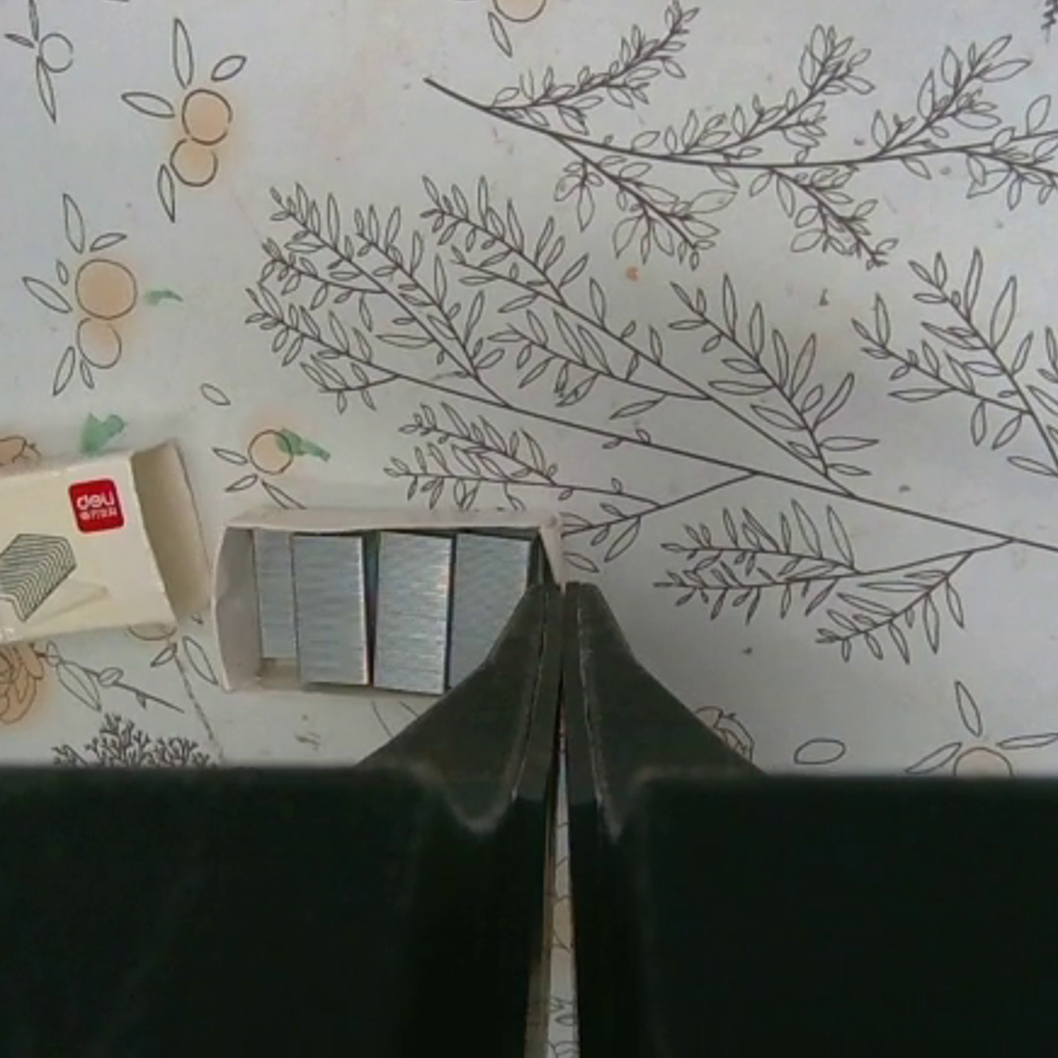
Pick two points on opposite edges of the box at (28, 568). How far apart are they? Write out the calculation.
Actual size ≈ 3.0 cm
Edge pixels: (14, 469), (39, 637)
Size in pixels = sqrt((39 - 14)^2 + (637 - 469)^2) = 170 px
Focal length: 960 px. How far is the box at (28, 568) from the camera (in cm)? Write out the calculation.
Distance from the camera = focal length * actual size / size in pixels = 960 * 3.0 / 170 = 16.9 cm
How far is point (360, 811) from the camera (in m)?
0.033
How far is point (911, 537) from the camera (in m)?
0.148
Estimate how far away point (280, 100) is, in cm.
15.9
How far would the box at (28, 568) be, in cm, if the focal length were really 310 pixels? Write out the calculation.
Distance from the camera = focal length * actual size / size in pixels = 310 * 3.0 / 170 = 5.5 cm
